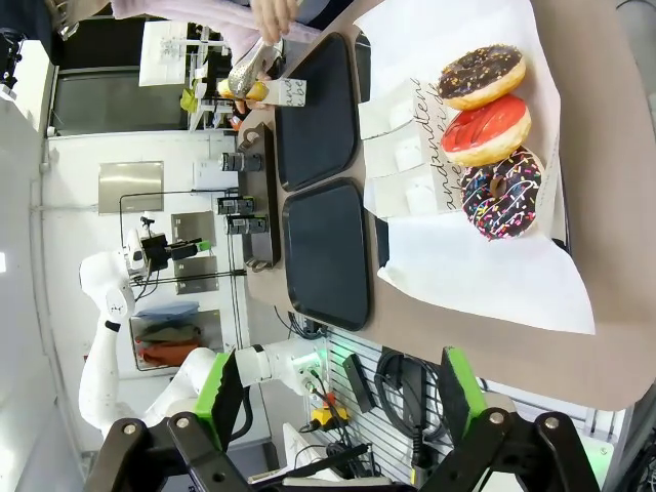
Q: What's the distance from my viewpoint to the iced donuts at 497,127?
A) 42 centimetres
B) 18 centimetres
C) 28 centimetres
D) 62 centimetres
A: C)
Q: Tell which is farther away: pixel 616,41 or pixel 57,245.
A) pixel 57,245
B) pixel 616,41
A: A)
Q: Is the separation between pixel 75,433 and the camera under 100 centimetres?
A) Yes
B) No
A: B)
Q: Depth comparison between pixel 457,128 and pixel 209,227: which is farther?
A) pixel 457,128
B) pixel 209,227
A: B)
